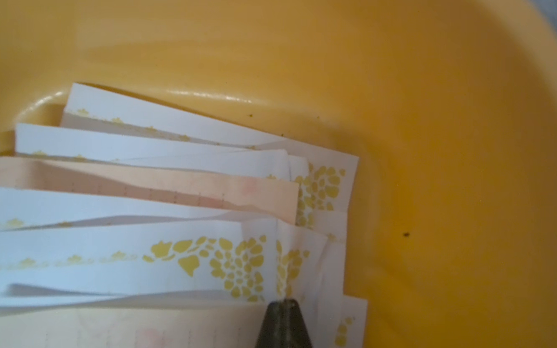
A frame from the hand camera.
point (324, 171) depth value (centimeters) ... 9.5
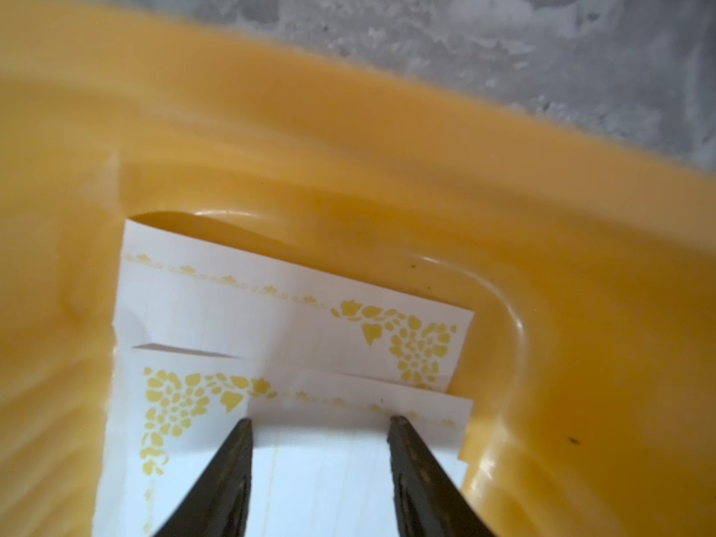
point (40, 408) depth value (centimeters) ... 6.9
